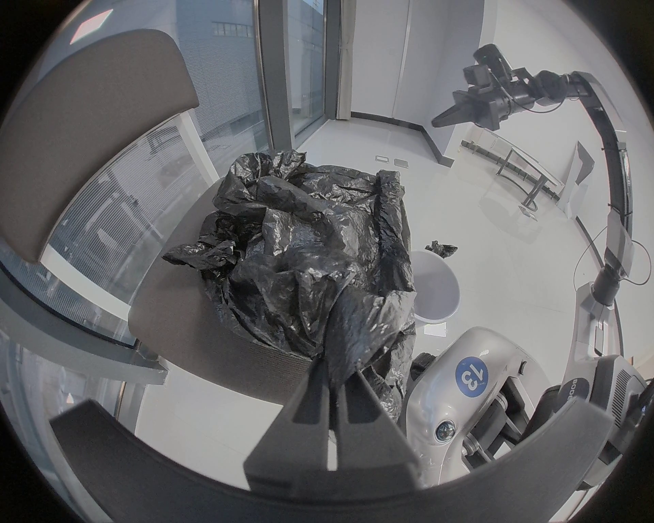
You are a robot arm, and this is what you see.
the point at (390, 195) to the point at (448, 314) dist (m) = 0.370
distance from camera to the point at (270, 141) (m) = 1.081
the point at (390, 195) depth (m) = 0.217
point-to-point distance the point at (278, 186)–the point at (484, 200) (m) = 1.745
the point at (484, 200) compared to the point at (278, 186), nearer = point at (278, 186)
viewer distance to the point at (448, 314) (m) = 0.395
